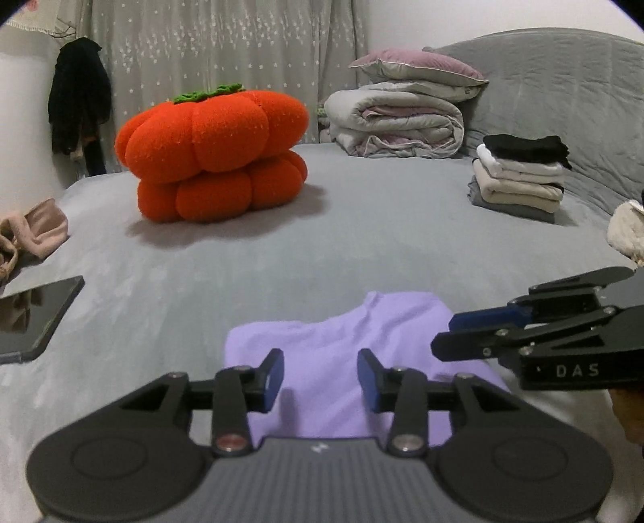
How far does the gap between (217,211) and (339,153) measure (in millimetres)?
850

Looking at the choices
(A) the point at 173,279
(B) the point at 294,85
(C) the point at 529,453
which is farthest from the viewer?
(B) the point at 294,85

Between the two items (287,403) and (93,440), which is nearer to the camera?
(93,440)

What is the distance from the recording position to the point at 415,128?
3.441 feet

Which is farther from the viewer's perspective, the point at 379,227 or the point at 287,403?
the point at 379,227

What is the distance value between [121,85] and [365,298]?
269.6cm

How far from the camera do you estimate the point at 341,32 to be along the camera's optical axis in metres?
1.915

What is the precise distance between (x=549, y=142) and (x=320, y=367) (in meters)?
0.657

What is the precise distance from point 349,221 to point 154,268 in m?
0.310

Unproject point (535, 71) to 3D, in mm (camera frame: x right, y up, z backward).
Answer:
(824, 813, -708)

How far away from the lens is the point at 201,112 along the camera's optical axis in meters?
0.382

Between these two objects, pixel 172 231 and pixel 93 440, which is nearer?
pixel 93 440

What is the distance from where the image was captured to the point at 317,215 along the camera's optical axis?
51.1 cm

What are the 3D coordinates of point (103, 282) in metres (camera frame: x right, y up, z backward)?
(-0.300, 0.002, -0.339)

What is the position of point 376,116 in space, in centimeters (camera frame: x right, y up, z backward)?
(21.3, 63.9, -100.9)

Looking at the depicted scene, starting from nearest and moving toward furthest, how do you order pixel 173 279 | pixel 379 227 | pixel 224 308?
pixel 224 308 → pixel 173 279 → pixel 379 227

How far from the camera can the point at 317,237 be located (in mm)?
433

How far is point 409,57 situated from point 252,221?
3.394ft

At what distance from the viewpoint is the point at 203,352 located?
0.235m

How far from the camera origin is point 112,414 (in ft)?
0.192

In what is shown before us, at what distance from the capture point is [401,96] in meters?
0.978

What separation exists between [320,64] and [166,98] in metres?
1.291

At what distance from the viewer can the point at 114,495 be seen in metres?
0.034
